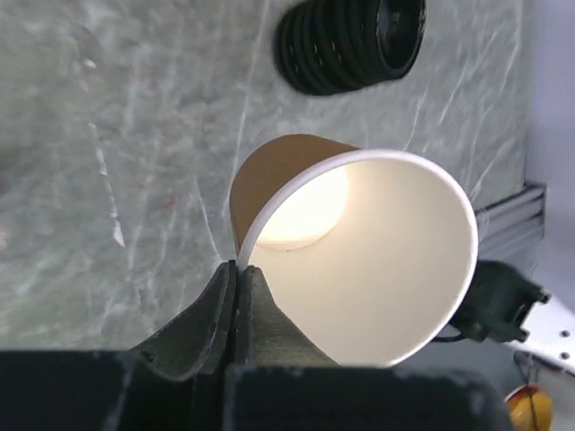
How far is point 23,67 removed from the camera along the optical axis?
1.034ft

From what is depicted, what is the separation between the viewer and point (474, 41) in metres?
0.580

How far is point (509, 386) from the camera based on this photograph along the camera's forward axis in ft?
2.769

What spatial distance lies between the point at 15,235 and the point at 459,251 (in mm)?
319

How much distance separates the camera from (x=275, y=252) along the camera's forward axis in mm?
228

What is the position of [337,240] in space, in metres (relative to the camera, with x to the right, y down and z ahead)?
(0.024, 0.012, 0.223)

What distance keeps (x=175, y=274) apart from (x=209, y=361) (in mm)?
360

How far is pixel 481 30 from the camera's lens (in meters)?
0.584

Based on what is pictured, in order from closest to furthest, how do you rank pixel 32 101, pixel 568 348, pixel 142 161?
pixel 32 101
pixel 142 161
pixel 568 348

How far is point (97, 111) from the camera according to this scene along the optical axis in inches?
13.76

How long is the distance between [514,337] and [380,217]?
35.8cm

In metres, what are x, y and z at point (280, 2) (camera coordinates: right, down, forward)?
(-0.007, -0.196, 0.418)

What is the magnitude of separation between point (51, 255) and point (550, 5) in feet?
2.338

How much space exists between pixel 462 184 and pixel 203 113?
393 mm

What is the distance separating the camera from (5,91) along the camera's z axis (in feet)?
1.023

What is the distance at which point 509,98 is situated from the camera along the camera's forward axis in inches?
25.49

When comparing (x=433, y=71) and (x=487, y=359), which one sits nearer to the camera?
(x=433, y=71)

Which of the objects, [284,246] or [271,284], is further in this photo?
[284,246]

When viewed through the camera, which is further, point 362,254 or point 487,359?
point 487,359

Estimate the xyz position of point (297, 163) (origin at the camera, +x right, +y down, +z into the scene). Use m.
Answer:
(0.003, -0.017, 0.148)

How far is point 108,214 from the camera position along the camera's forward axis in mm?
371

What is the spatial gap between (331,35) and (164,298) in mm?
273

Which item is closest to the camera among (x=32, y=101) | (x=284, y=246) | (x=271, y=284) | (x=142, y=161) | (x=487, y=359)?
(x=271, y=284)
